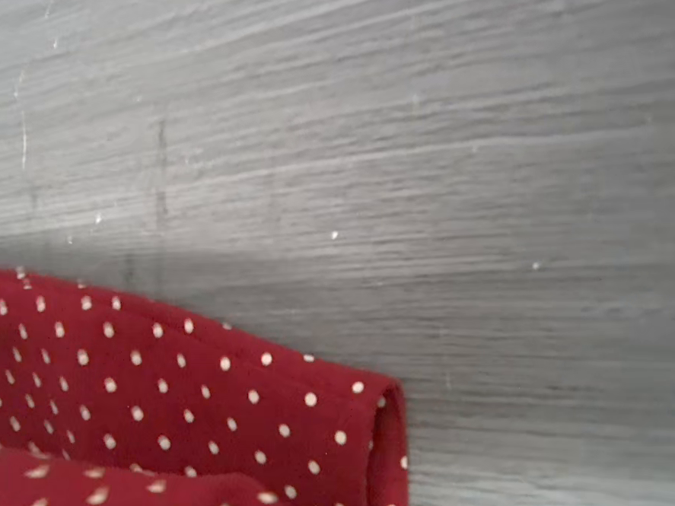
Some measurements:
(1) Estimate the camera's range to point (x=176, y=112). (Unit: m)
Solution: That's 0.173 metres.
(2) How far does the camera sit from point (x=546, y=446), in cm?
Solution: 13.4 centimetres or so.
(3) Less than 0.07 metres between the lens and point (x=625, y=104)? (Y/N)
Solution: N
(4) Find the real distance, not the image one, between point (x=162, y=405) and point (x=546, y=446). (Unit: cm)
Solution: The distance is about 10.8 centimetres.
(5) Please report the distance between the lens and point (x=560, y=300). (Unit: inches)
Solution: Maybe 5.5 inches.
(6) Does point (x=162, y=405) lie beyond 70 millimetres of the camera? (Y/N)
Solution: Y
